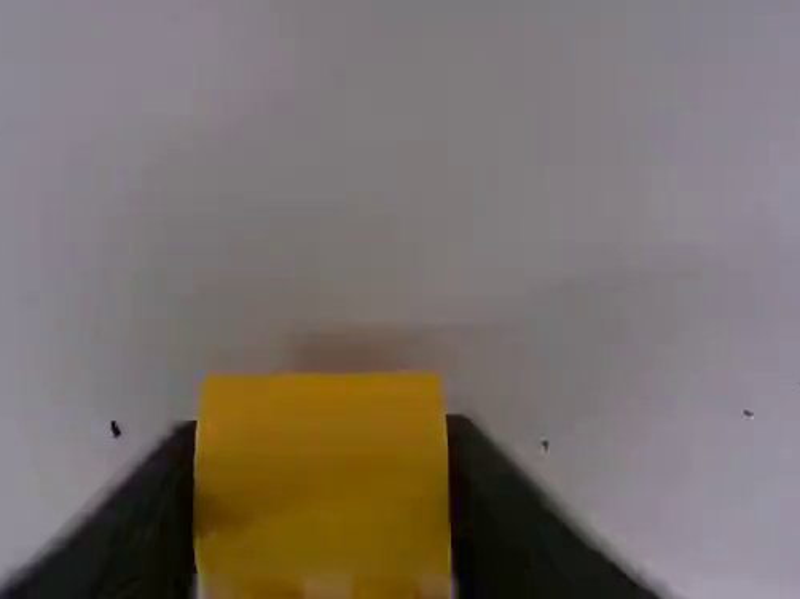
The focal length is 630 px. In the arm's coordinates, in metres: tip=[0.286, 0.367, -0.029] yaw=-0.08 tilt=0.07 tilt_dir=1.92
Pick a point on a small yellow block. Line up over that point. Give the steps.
Small yellow block: at (321, 489)
Where the gripper would land: (326, 453)
Error right in the picture ≈ 0.000 m
Error up in the picture ≈ 0.010 m (as if seen from straight overhead; perspective puts the point's pixel below the landing spot)
Picture right, in the arm's axes = (cos(yaw), sin(yaw)) = (cos(-0.08), sin(-0.08)) = (0.997, -0.080)
Picture up, in the arm's axes = (-sin(yaw), cos(yaw)) = (0.080, 0.997)
Move = error right · picture right + error up · picture up = 0.000 · (0.997, -0.080) + 0.010 · (0.080, 0.997) = (0.001, 0.010) m
Goal = tip + move = (0.286, 0.367) + (0.001, 0.010) = (0.287, 0.377) m
Length of the move = √(0.001² + 0.010²) = 0.010 m
Lined up to begin with (within 0.02 m)? 0.010 < 0.02, so yes
